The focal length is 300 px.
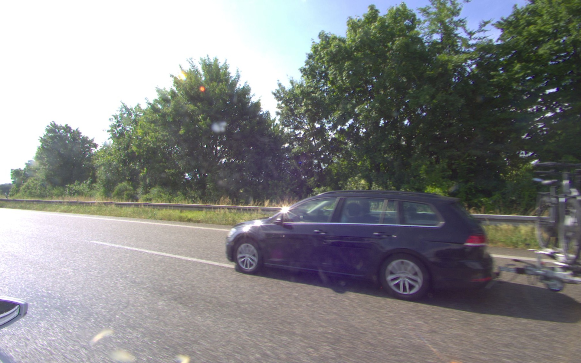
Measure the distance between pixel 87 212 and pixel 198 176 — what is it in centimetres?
738

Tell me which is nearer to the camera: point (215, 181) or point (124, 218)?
point (124, 218)

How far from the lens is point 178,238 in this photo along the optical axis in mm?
9153

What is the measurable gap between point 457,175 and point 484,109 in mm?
2760

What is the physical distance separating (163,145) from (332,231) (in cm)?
2104

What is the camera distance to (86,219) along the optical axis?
15.0m

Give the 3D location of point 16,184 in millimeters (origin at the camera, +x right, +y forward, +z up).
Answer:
(-44397, 48048, 392)

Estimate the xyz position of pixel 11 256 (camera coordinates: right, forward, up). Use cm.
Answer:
(-627, 667, -151)

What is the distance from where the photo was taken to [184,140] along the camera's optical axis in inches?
811

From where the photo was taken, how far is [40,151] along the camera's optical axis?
110ft

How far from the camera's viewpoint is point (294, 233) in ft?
15.5

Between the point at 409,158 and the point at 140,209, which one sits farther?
the point at 140,209

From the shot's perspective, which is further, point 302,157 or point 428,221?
point 302,157

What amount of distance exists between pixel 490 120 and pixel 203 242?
35.4ft

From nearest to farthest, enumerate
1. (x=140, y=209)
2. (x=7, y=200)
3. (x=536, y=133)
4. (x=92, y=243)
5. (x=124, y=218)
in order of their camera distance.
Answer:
(x=92, y=243)
(x=536, y=133)
(x=124, y=218)
(x=140, y=209)
(x=7, y=200)

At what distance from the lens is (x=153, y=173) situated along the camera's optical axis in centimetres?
2630

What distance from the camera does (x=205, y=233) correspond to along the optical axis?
10092mm

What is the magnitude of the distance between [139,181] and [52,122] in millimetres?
16871

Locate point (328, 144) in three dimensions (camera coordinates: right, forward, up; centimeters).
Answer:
(229, 1798, 246)

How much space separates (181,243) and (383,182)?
9356 mm

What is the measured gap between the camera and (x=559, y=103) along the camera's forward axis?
32.9 feet

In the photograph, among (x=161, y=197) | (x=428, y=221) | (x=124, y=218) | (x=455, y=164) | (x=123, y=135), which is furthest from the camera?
(x=123, y=135)

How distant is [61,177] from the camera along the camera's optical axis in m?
31.9
